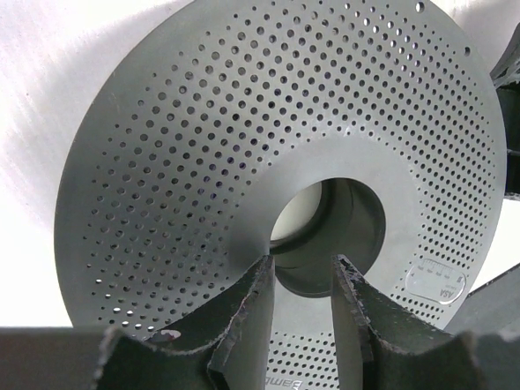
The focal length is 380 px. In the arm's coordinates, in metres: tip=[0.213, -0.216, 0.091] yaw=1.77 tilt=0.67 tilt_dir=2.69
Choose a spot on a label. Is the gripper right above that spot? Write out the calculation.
Label: pixel (434, 281)
Spot straight below the gripper: (287, 253)
Error right in the image ~ 0.077 m
Error up in the image ~ -0.028 m
Image right, in the arm's axes = (cos(yaw), sin(yaw)) = (cos(1.77), sin(1.77)) = (-0.198, 0.980)
Image up, in the arm's axes = (-sin(yaw), cos(yaw)) = (-0.980, -0.198)
Move = error right * image right + error up * image up = 0.077 * (-0.198, 0.980) + (-0.028) * (-0.980, -0.198) = (0.012, 0.081) m
Goal = tip + move = (0.213, -0.216) + (0.012, 0.081) = (0.225, -0.135) m
Length of the move = sqrt(0.012**2 + 0.081**2) = 0.082 m
Lined up (within 0.02 m)? 0.082 >= 0.02, so no
